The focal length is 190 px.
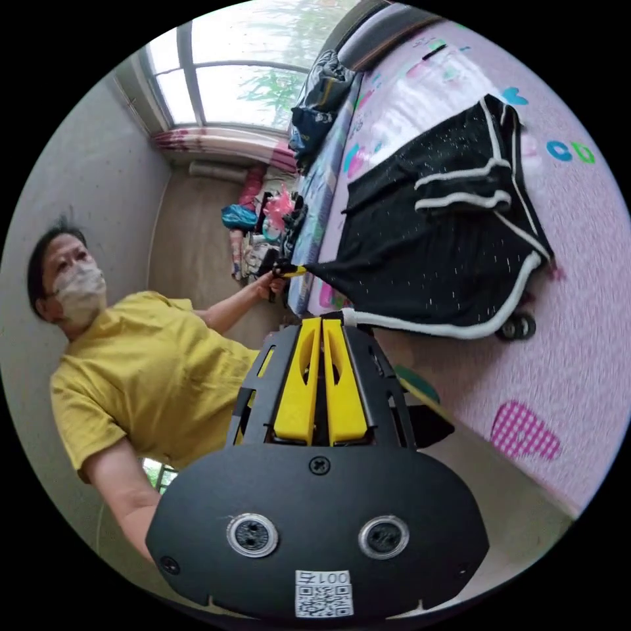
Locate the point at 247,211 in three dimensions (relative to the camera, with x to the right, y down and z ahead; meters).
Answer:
(-0.923, -1.429, 2.086)

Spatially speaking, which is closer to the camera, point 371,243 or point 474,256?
point 474,256

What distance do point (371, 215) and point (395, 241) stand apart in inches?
5.88

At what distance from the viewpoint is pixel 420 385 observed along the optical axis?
24.1 cm

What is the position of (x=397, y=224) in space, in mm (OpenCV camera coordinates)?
(151, -186, 310)

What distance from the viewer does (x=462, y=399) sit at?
17.6cm

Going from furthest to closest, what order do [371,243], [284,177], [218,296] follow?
1. [218,296]
2. [284,177]
3. [371,243]

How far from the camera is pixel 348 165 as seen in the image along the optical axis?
0.579 meters

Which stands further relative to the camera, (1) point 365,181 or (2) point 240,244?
(2) point 240,244

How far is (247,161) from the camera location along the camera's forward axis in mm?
1966

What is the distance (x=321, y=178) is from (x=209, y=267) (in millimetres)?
2472

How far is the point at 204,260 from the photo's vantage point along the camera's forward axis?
248.7 cm

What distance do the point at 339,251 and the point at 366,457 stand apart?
1.837 feet

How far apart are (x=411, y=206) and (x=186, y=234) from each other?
3.201m

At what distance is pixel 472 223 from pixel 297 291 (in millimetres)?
714

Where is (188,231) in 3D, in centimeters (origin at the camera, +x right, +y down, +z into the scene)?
(-201.3, -139.8, 228.3)

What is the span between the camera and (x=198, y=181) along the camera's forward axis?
208.1 cm

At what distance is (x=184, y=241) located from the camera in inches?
90.75

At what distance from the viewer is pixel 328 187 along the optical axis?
0.677 metres

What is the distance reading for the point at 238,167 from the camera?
209.7 centimetres

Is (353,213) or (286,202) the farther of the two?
(286,202)

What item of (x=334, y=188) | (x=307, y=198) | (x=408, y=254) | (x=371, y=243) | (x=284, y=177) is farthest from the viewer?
(x=284, y=177)

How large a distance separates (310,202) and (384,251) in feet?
2.414
